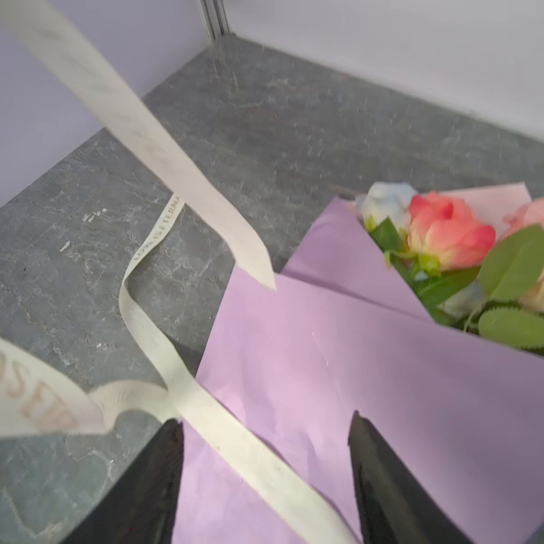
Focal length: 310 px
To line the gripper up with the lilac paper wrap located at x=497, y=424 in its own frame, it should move 16.4 cm right and 10.3 cm down.
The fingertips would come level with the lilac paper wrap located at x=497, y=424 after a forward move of 8.0 cm.
